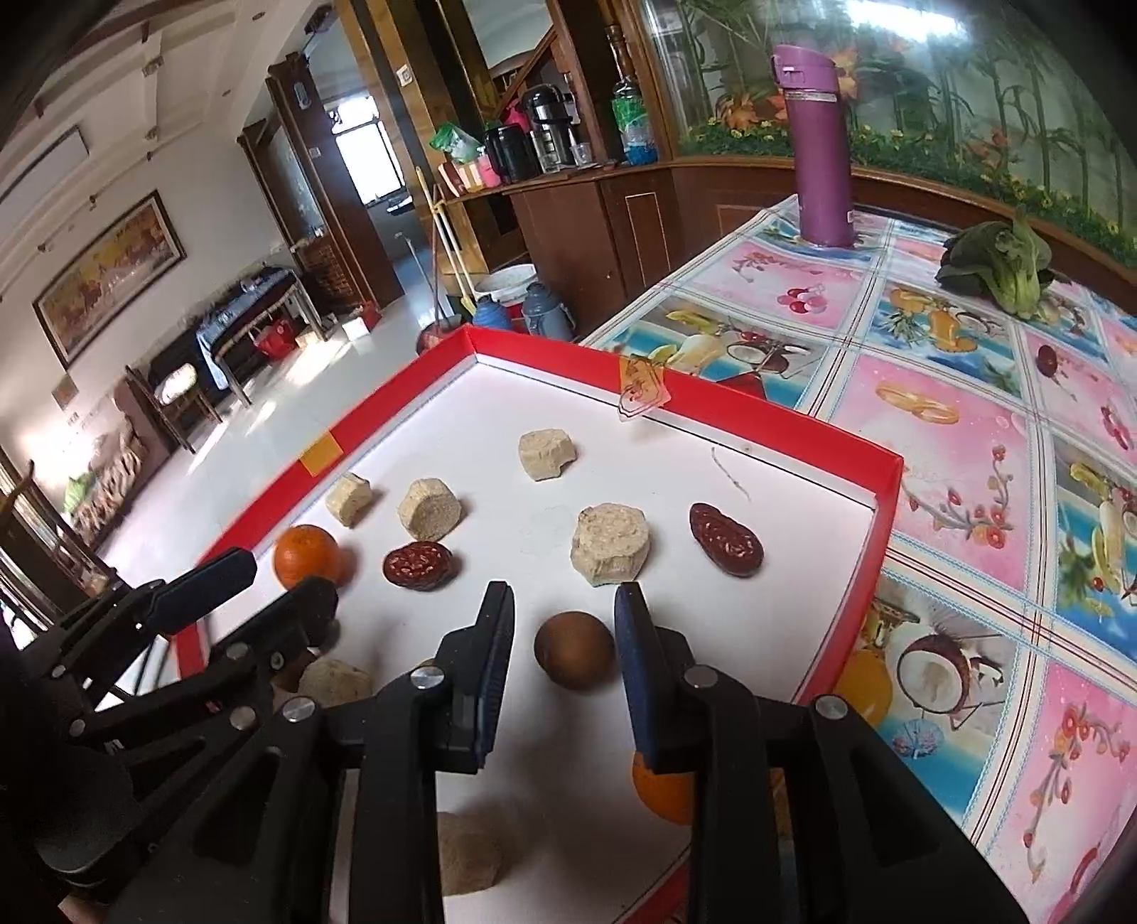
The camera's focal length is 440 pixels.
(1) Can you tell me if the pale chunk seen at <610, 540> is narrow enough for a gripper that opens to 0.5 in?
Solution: No.
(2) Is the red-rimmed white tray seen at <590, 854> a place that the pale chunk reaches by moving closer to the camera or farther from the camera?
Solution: Closer.
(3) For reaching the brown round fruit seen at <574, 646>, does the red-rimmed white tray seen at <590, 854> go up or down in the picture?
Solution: Up.
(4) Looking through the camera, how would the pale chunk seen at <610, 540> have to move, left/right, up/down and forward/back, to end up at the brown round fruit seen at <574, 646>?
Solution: Left: 0.5 in / down: 0.9 in / back: 1.4 in.
